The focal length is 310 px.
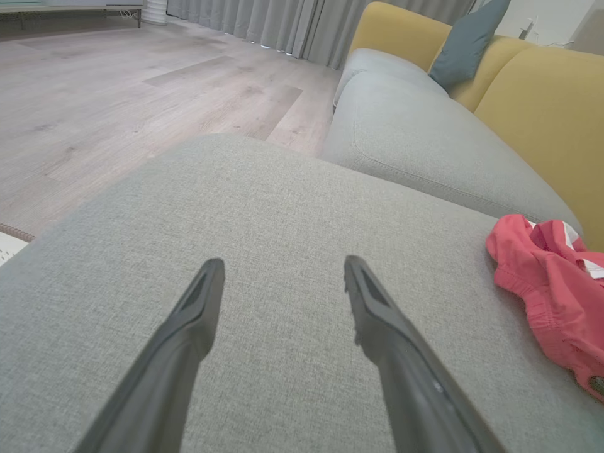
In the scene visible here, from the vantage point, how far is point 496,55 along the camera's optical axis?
150.5cm

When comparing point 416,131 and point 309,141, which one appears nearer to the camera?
point 416,131

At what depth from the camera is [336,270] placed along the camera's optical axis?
10.17 inches

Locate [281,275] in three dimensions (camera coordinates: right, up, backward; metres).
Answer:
(-0.016, -0.038, -0.240)

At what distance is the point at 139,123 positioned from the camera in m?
1.181

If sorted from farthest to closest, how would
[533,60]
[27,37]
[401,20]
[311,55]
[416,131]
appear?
[311,55] → [401,20] → [27,37] → [533,60] → [416,131]

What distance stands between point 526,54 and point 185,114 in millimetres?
1448

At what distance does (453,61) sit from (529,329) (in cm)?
184.8

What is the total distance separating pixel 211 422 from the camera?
0.152 m

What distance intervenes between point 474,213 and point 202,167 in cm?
37.1

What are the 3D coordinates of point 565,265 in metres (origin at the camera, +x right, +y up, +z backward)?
(0.207, -0.031, -0.247)

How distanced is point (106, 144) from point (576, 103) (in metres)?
1.439

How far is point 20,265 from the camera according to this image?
0.664 feet

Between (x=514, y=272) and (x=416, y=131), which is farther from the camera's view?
(x=416, y=131)

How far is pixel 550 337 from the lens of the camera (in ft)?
0.744

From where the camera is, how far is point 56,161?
85.3cm

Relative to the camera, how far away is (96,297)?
0.188 m

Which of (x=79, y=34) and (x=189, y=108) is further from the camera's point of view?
(x=79, y=34)

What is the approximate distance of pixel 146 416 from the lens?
0.053 metres

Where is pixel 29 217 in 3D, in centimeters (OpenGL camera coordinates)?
(-64.1, 2.3, -67.2)

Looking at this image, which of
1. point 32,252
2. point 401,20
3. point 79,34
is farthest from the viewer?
point 401,20

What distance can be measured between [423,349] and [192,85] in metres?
1.934

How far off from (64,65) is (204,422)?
190.2 centimetres
